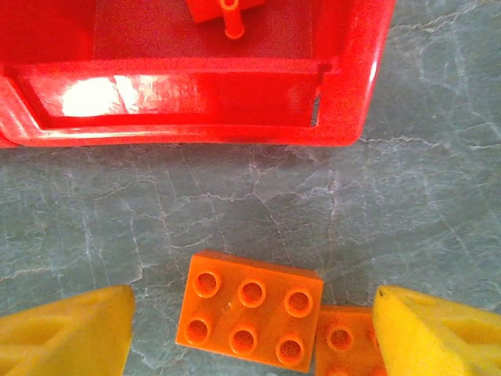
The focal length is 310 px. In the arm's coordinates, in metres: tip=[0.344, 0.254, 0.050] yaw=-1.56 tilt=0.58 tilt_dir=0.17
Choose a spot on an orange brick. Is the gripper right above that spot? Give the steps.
Orange brick: at (250, 309)
Spot straight below the gripper: (258, 292)
Gap right in the picture ≈ -0.003 m
Gap up in the picture ≈ -0.007 m
Picture right, in the arm's axes = (cos(yaw), sin(yaw)) = (cos(-1.56), sin(-1.56)) = (0.011, -1.000)
Picture up, in the arm's axes = (-sin(yaw), cos(yaw)) = (1.000, 0.011)
Move = gap right × picture right + gap up × picture up = -0.003 × (0.011, -1.000) + (-0.007) × (1.000, 0.011) = (-0.007, 0.003) m
Goal = tip + move = (0.344, 0.254) + (-0.007, 0.003) = (0.337, 0.257) m
Length of the move = √((-0.007)² + 0.003²) = 0.008 m
Lined up (within 0.02 m)? 0.008 < 0.02, so yes
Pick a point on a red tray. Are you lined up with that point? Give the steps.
Red tray: at (196, 133)
Spot straight below the gripper: (258, 292)
Gap right in the picture ≈ -0.018 m
Gap up in the picture ≈ 0.052 m
Picture right, in the arm's axes = (cos(yaw), sin(yaw)) = (cos(-1.56), sin(-1.56)) = (0.011, -1.000)
Picture up, in the arm's axes = (-sin(yaw), cos(yaw)) = (1.000, 0.011)
Move = gap right × picture right + gap up × picture up = -0.018 × (0.011, -1.000) + 0.052 × (1.000, 0.011) = (0.052, 0.019) m
Goal = tip + move = (0.344, 0.254) + (0.052, 0.019) = (0.396, 0.273) m
Length of the move = √(0.052² + 0.019²) = 0.055 m
Lined up (within 0.02 m)? 0.055 ≥ 0.02, so no
